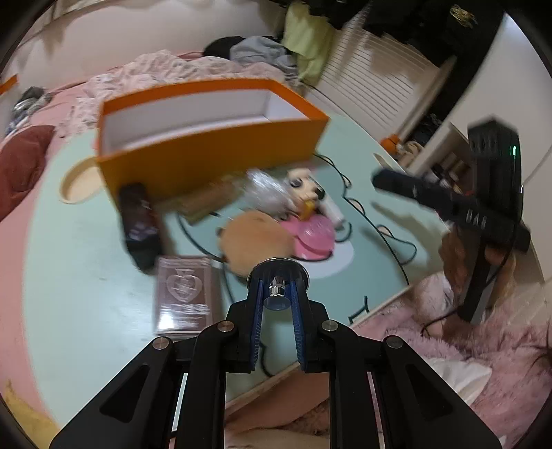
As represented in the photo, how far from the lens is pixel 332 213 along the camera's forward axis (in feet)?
0.665

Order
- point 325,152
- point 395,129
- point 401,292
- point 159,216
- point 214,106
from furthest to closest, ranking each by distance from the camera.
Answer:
point 395,129
point 325,152
point 214,106
point 401,292
point 159,216

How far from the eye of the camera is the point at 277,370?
127 millimetres

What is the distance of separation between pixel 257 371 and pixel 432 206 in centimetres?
17.6

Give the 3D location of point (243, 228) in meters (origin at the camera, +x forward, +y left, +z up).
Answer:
(0.149, 0.022, 0.002)

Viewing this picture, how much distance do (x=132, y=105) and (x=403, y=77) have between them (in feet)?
2.852

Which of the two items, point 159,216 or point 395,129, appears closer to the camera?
point 159,216

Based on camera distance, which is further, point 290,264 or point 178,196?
point 178,196

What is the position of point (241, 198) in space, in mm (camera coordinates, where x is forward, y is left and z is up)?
(202, 32, 32)

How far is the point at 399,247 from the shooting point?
0.748ft

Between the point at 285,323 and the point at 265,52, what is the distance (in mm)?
1334

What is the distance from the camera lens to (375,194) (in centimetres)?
27.3

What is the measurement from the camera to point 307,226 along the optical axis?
192mm

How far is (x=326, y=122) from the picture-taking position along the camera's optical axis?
0.713ft

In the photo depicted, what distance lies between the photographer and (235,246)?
142 millimetres

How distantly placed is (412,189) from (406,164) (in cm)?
70.5

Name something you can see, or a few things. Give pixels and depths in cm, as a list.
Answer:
- tan round plush (255, 238): 14.5 cm

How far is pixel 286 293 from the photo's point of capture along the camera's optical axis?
0.111 meters
